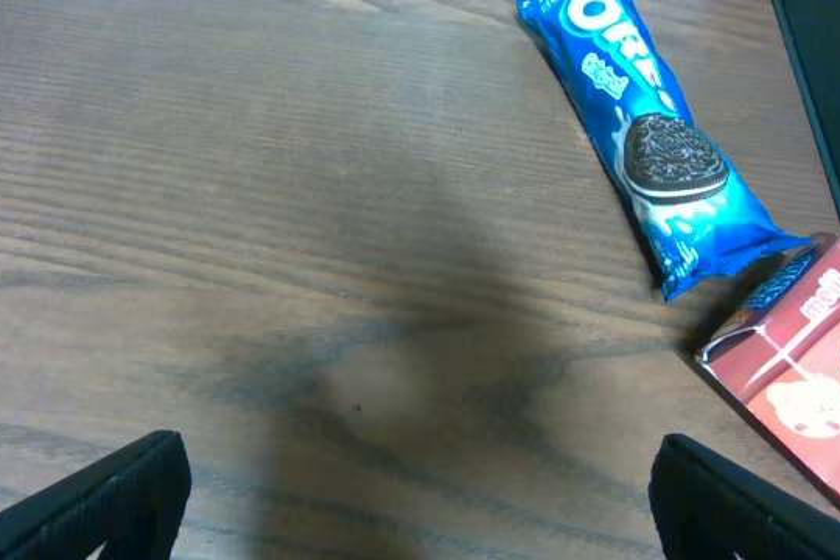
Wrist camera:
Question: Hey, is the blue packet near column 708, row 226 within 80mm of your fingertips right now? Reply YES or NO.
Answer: NO

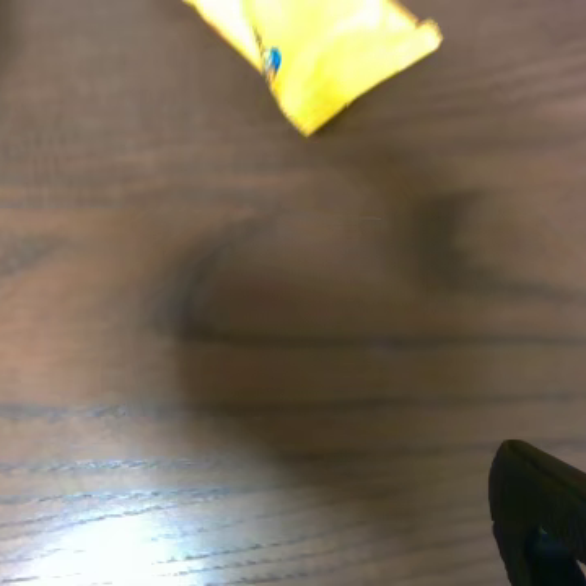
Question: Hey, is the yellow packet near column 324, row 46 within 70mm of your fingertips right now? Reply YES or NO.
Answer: NO

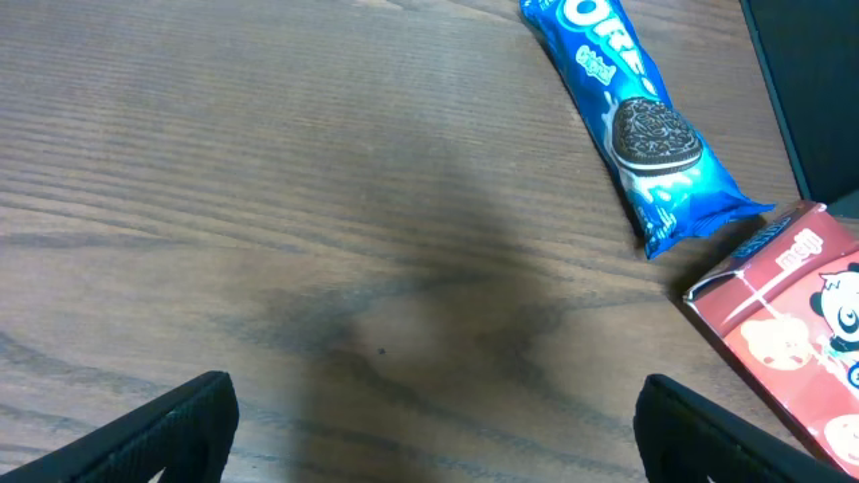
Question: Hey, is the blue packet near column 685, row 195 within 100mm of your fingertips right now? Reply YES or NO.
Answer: NO

